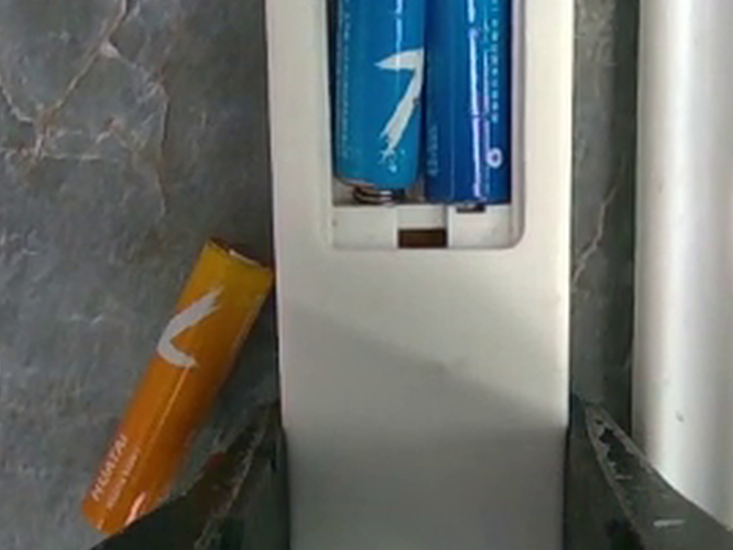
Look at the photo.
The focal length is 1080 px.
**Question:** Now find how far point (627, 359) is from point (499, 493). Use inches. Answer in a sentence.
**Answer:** Point (499, 493) and point (627, 359) are 1.2 in apart.

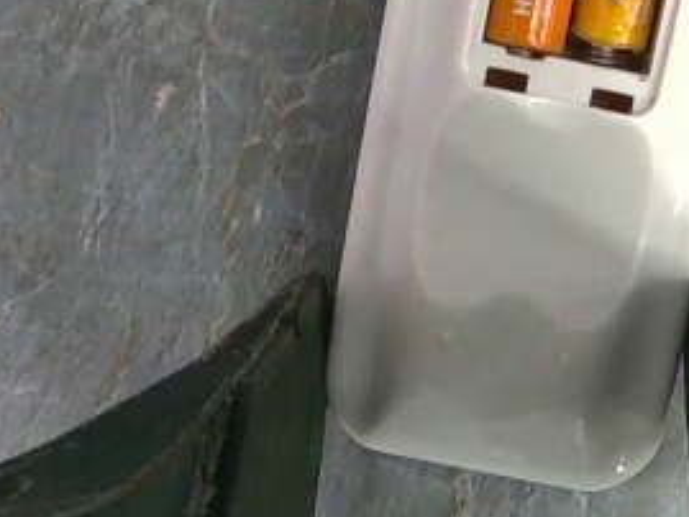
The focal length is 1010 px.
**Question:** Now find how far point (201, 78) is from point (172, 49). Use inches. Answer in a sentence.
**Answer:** Point (172, 49) and point (201, 78) are 0.2 in apart.

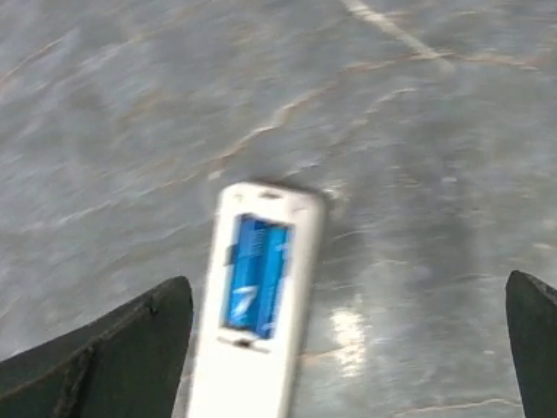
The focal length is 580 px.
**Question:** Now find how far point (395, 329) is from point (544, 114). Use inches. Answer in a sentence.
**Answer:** Point (544, 114) and point (395, 329) are 3.9 in apart.

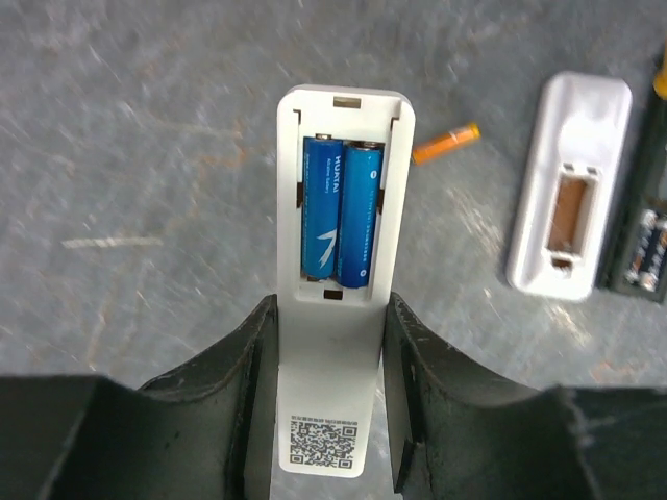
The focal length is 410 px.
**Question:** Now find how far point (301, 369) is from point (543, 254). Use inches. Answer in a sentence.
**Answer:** Point (543, 254) and point (301, 369) are 6.7 in apart.

